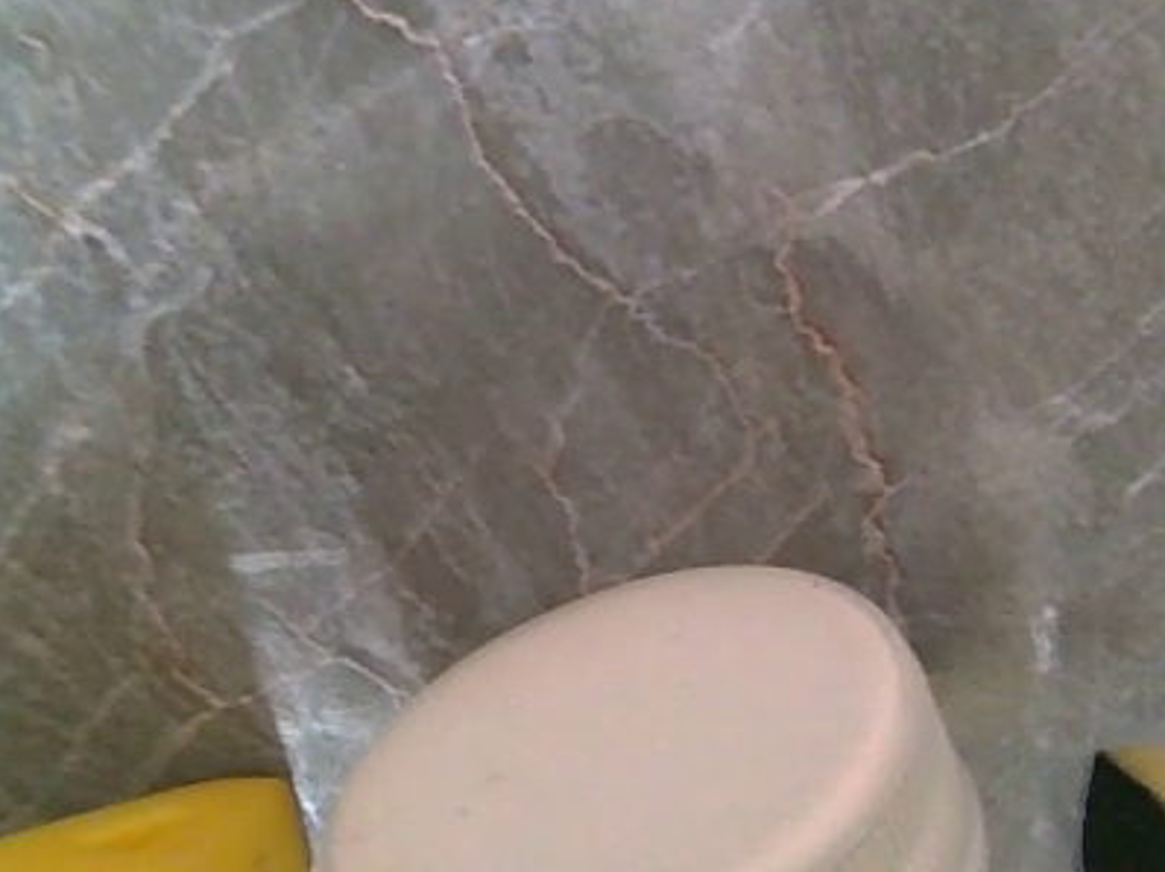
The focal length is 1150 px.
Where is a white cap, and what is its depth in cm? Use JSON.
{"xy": [668, 841], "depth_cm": 7.3}
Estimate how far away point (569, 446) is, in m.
0.087
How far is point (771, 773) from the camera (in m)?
0.076
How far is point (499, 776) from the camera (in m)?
0.079
